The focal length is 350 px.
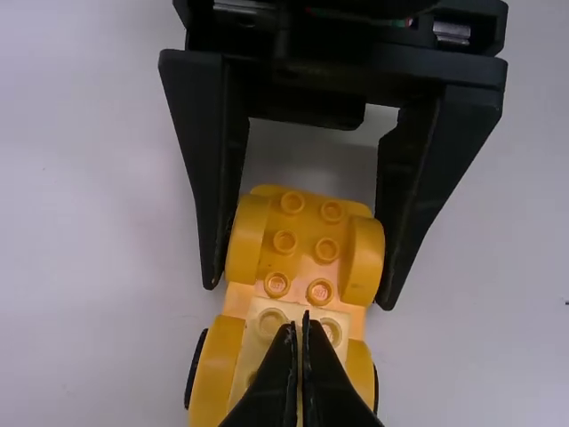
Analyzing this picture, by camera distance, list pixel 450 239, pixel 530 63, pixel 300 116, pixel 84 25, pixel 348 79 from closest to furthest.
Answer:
pixel 348 79 < pixel 300 116 < pixel 450 239 < pixel 84 25 < pixel 530 63

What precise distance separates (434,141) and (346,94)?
4.5 centimetres

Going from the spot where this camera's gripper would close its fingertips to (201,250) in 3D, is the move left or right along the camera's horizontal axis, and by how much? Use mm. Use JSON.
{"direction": "left", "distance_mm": 33}

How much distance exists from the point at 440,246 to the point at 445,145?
0.07m

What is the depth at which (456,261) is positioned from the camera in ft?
0.53

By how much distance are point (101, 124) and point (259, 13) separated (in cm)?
10.5

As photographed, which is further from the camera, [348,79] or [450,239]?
[450,239]

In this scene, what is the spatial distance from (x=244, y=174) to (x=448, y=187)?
0.300 feet

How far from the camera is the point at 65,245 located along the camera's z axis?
14.3cm

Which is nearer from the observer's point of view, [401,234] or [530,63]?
[401,234]

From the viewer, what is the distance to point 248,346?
0.340 ft

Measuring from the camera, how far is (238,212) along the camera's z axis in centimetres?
12.5

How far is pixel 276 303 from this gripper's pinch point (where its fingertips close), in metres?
0.02

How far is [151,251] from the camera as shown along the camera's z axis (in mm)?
147

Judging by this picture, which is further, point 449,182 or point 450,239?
point 450,239

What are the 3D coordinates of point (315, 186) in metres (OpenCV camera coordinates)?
(0.011, -0.015, 0.168)

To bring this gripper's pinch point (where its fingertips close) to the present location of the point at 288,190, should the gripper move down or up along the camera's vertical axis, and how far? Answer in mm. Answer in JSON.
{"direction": "up", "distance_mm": 45}

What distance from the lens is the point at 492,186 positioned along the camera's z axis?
0.18 metres

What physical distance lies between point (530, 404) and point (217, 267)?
14.0 centimetres

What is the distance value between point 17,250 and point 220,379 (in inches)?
4.08

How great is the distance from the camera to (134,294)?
0.458ft

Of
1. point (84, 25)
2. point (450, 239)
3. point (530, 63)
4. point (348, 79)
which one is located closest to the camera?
point (348, 79)

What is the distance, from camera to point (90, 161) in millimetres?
158

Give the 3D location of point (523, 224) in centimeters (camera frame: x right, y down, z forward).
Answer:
(11.7, 0.4, 17.4)

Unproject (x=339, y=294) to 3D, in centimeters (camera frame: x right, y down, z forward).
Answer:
(1.7, 2.9, 12.8)

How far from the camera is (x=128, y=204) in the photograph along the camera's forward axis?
153 mm

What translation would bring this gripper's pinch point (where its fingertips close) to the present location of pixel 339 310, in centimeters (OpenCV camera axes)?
(1.6, -0.1, 3.0)
